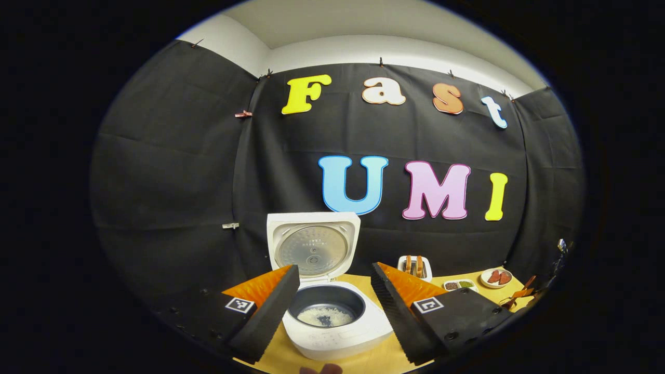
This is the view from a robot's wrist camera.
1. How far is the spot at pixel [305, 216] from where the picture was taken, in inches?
Roughly 15.1 in from the viewpoint.
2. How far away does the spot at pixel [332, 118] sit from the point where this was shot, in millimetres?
804 mm or so.
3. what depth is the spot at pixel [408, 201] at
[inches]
Estimated at 28.6 in.
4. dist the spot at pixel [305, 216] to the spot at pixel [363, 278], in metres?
approx 0.569 m
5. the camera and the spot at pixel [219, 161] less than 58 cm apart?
No
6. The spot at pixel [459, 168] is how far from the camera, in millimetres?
It's 645 mm away.
